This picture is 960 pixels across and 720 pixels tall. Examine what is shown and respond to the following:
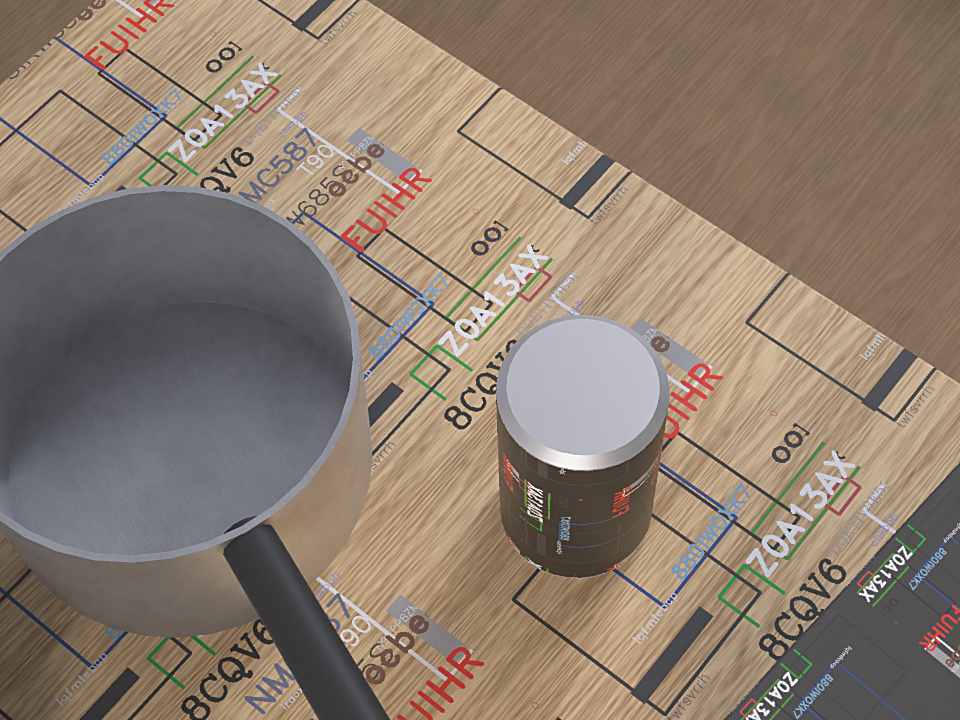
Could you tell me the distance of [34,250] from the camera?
29.85 inches

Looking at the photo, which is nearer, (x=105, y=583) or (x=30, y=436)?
(x=105, y=583)

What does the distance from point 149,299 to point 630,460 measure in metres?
0.269

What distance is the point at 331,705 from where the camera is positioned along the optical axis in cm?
63.9

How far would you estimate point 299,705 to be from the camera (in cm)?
75.1

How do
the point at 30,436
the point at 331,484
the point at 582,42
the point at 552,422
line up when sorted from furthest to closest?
1. the point at 582,42
2. the point at 30,436
3. the point at 331,484
4. the point at 552,422

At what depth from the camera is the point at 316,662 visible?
0.649 m

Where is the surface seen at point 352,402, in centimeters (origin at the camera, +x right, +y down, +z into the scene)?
(-5.0, 1.7, 71.0)

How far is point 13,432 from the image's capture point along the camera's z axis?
80.6 centimetres

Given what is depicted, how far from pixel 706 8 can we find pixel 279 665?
1441 mm

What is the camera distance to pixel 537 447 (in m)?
0.671

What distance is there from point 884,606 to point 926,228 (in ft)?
4.724

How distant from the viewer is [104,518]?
788mm

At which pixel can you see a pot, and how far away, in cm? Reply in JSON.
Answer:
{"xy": [185, 423], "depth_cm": 80.9}

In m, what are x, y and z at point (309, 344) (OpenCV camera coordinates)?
(-0.078, -0.007, 0.826)

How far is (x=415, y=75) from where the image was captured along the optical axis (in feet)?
2.952

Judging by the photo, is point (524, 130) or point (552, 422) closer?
point (552, 422)

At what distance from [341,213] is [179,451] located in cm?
14.4
